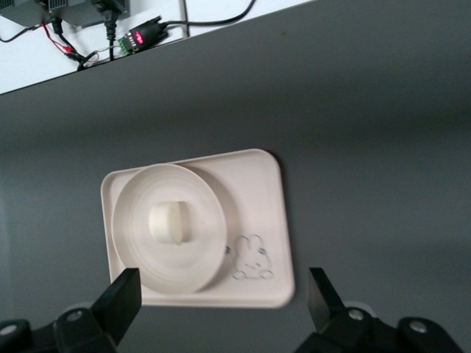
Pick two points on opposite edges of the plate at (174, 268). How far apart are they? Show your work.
Actual size: about 20.4 cm
Edges: (127, 183), (214, 276)
Size in the image = sqrt((214 - 127)^2 + (276 - 183)^2) = 127 px
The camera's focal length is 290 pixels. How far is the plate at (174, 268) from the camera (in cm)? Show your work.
Depth = focal length * actual size / size in the image = 290 * 20.4 / 127 = 46.6 cm
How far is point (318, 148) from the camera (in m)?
0.381
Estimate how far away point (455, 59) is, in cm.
33.3
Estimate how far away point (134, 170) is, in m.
0.470
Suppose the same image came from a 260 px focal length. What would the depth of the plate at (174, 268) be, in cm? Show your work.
Depth = focal length * actual size / size in the image = 260 * 20.4 / 127 = 41.8 cm
